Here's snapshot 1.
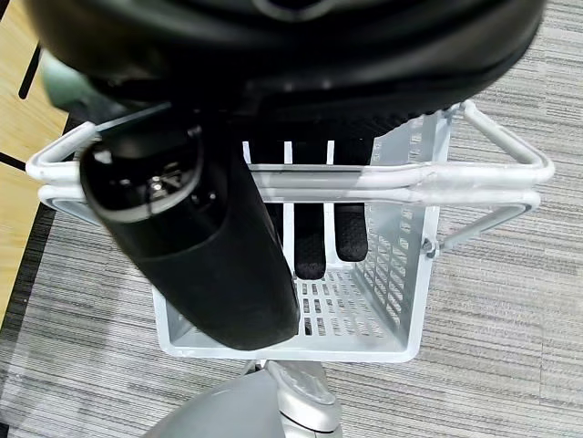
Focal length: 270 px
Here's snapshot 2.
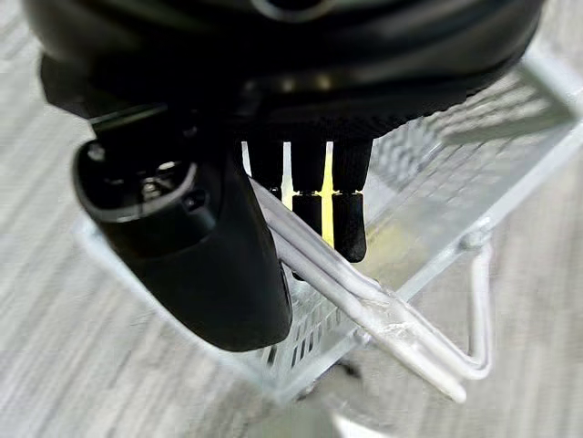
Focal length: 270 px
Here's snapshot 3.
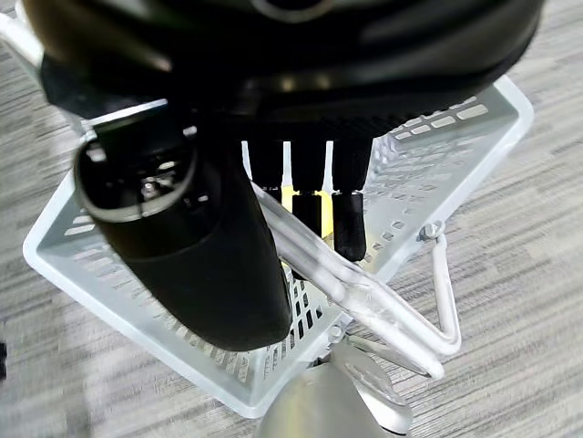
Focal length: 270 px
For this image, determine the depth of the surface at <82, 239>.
260 mm
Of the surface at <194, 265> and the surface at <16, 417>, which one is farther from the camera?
the surface at <16, 417>
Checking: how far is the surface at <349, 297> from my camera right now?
111 mm
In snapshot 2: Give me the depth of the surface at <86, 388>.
535 mm
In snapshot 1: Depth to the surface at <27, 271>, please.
660 mm
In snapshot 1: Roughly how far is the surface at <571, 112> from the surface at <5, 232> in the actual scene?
1246 mm
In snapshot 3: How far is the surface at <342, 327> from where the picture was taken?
252 mm
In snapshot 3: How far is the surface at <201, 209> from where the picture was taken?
60 mm
